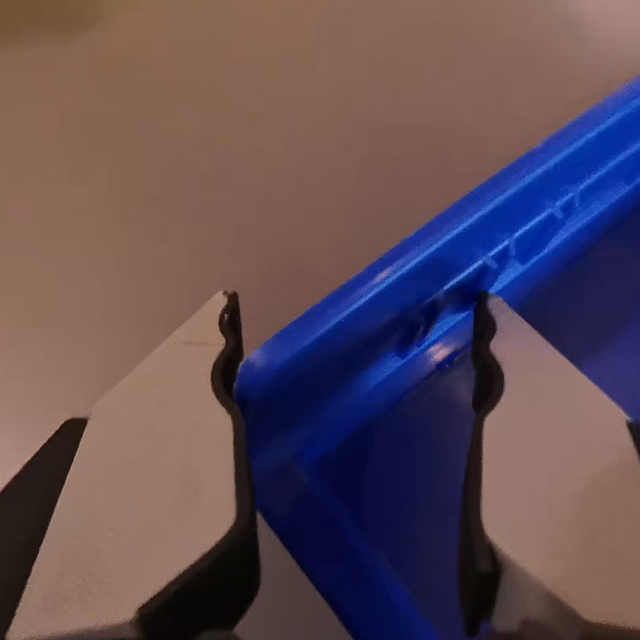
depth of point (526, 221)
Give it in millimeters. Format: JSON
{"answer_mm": 133}
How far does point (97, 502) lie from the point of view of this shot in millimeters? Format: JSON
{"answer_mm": 77}
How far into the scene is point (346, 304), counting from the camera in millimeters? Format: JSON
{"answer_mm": 106}
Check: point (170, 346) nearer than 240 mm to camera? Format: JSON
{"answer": true}
